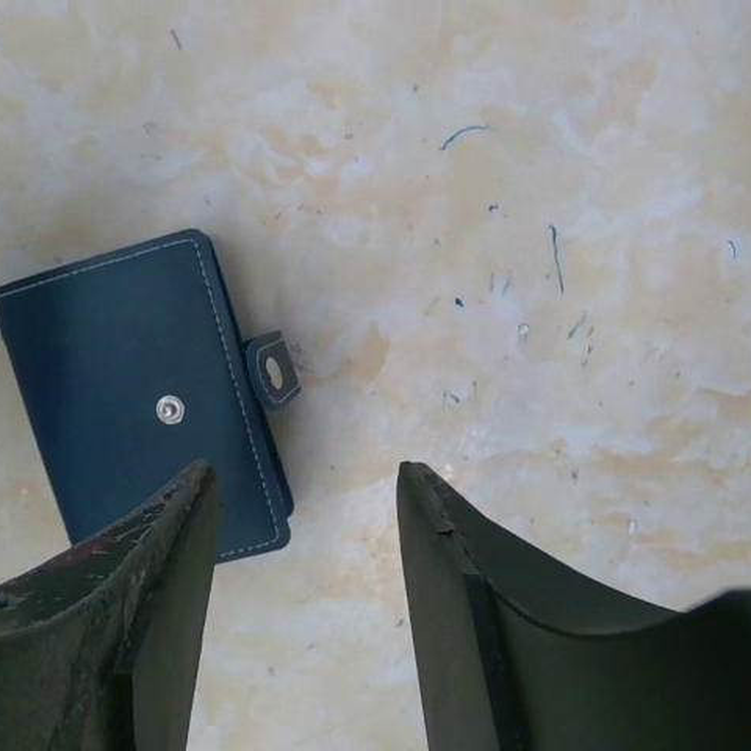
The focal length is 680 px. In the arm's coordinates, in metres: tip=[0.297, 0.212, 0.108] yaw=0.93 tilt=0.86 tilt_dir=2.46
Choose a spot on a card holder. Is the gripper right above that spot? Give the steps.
Card holder: at (150, 391)
Spot straight below the gripper: (304, 434)
Offset right in the picture ≈ -0.048 m
Offset up in the picture ≈ 0.016 m
Picture right, in the arm's axes = (cos(yaw), sin(yaw)) = (cos(0.93), sin(0.93)) = (0.598, 0.802)
Picture up, in the arm's axes = (-sin(yaw), cos(yaw)) = (-0.802, 0.598)
Move = offset right × picture right + offset up × picture up = -0.048 × (0.598, 0.802) + 0.016 × (-0.802, 0.598) = (-0.042, -0.029) m
New position = tip + move = (0.297, 0.212) + (-0.042, -0.029) = (0.255, 0.183) m
Distance to move = √((-0.042)² + (-0.029)²) = 0.051 m
Lined up (within 0.02 m)? 0.051 ≥ 0.02, so no
